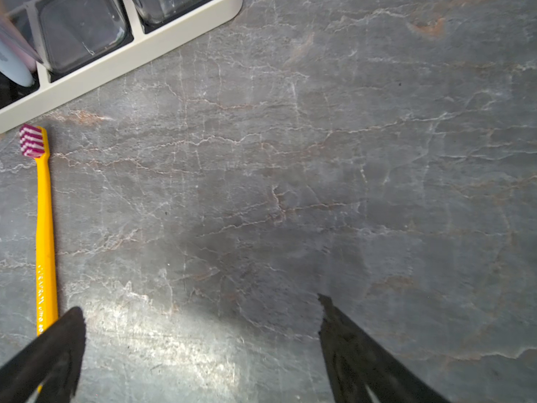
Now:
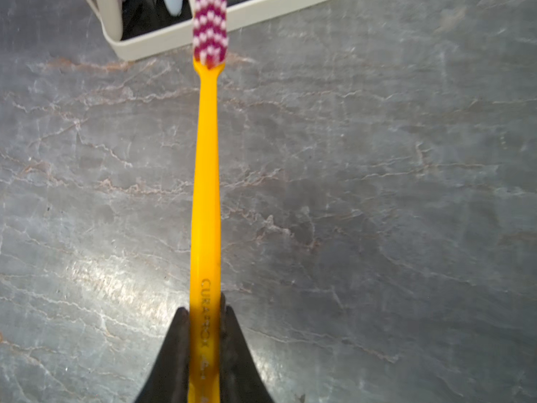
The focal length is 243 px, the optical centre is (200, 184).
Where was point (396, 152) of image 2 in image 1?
[251, 199]
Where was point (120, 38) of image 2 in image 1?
out of view
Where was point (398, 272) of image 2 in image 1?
[260, 336]
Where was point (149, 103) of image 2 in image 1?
[17, 174]
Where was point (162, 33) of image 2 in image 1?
[11, 108]
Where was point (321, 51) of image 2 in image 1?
[174, 100]
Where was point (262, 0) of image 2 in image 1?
[102, 61]
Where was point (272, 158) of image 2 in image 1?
[129, 219]
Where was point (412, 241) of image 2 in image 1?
[273, 298]
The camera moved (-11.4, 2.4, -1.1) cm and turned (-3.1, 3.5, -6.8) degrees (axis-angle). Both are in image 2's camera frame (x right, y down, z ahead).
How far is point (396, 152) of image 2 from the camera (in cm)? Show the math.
Match in image 1: (251, 199)
Lens distortion: small
With the camera's turn undone = (251, 199) rotated by (3.1, -3.5, 6.8) degrees = (234, 191)
Parallax in x = 234 − 396 = -162 px
Pixels from centre = 234 − 200 = 34 px
Depth = (focal length × move right − pixels from centre × move ahead) ÷ parallax = (243 × (-11.4) − 34 × (-1.1)) ÷ (-162) = (-2770.2 − (-37.4)) ÷ (-162) = -2732.8 ÷ (-162) = 16.9 cm
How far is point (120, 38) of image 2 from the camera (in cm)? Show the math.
Match in image 1: out of view, so can't triangulate
Depth by eye ≈ 18.1 cm
